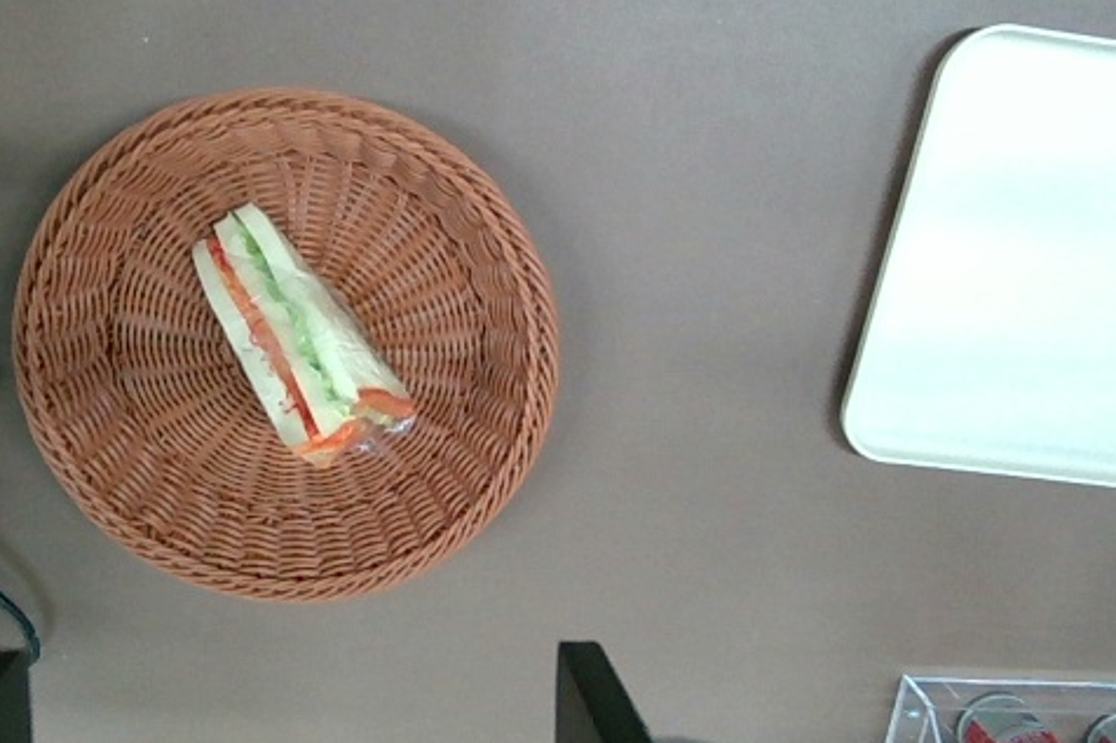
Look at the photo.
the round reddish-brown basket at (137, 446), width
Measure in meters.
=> 0.29
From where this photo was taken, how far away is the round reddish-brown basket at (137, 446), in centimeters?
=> 54
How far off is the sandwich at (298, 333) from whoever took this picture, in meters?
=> 0.44
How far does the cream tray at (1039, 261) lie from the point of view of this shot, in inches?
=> 21
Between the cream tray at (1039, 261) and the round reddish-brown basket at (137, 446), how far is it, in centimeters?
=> 55
